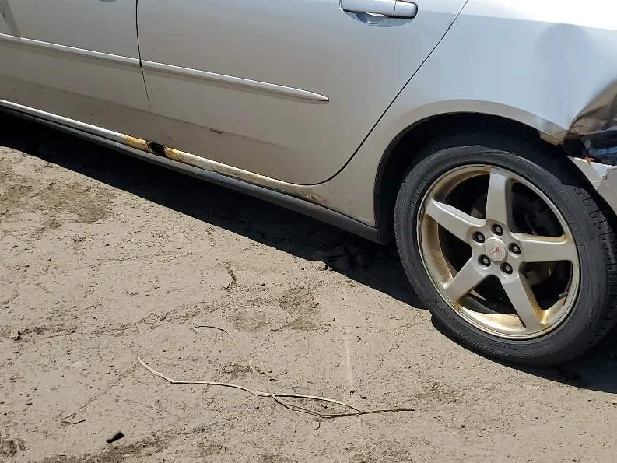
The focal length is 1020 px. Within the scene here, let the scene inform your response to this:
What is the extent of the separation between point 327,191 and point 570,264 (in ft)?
2.81

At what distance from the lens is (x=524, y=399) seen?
290 cm

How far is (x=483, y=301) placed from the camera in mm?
3125

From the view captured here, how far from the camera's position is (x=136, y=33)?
3.60m

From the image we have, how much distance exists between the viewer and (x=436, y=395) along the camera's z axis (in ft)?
9.65

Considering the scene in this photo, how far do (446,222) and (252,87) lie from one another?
798 mm

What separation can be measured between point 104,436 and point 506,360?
45.7 inches

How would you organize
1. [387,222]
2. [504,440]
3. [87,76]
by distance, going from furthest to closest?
[87,76]
[387,222]
[504,440]

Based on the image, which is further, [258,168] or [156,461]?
[258,168]

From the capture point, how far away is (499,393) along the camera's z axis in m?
2.93

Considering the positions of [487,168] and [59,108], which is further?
[59,108]

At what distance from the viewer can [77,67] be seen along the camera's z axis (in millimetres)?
3924

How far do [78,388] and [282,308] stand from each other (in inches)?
28.3

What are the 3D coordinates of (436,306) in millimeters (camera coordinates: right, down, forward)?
(394, 228, 3147)

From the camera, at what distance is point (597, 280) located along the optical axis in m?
2.69

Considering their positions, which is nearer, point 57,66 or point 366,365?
point 366,365

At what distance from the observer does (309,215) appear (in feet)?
11.7

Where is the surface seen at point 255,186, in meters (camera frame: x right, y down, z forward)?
(-0.18, -0.16, 3.55)

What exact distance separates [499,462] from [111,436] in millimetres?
1033

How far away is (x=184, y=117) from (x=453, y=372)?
1320mm

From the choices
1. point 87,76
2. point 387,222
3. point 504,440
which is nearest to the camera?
point 504,440

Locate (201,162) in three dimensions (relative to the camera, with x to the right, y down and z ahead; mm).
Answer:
(-383, -250, 3700)

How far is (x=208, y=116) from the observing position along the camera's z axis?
11.6 feet
